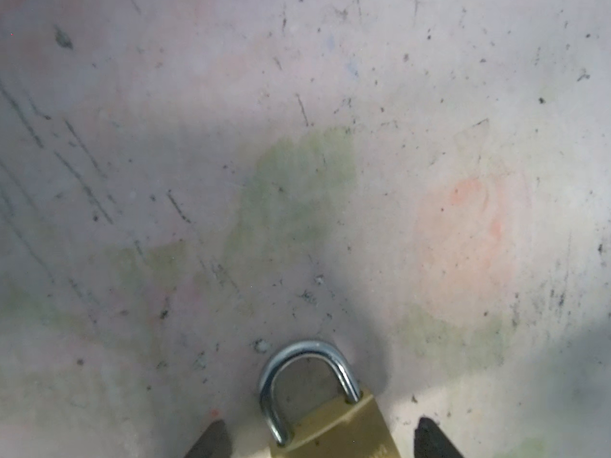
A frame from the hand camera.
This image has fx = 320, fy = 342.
- The brass padlock at (334, 454) — how much sideways and how much up or down to line up?
- Move 0.6 centimeters to the right and 1.0 centimeters down.
